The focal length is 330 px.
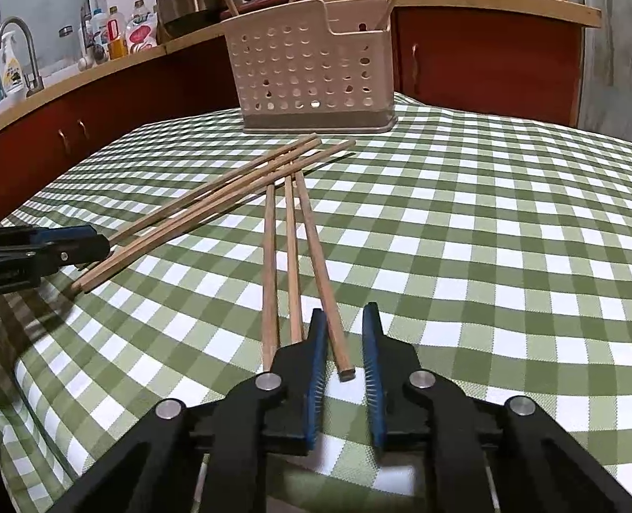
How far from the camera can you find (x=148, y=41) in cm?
92.6

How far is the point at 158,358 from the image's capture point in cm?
13.5

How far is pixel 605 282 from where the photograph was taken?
11.9 centimetres

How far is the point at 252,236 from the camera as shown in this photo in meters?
0.199

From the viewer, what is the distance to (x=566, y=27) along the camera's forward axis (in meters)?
0.347

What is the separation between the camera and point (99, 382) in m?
0.125

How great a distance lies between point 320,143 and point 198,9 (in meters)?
0.958

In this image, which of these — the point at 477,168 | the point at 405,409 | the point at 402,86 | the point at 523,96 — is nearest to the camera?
the point at 405,409

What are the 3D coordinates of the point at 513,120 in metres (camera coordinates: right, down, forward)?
(0.230, -0.158, 0.308)

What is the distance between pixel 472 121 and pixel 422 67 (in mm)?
328

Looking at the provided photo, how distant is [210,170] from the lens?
30.1cm

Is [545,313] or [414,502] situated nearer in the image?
[414,502]

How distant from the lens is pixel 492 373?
4.05 inches

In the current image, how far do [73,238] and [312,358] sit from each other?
0.190m

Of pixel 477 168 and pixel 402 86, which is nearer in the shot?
pixel 477 168

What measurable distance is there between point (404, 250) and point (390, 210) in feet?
0.136

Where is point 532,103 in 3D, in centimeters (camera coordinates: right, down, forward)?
(41.8, -29.7, 48.3)
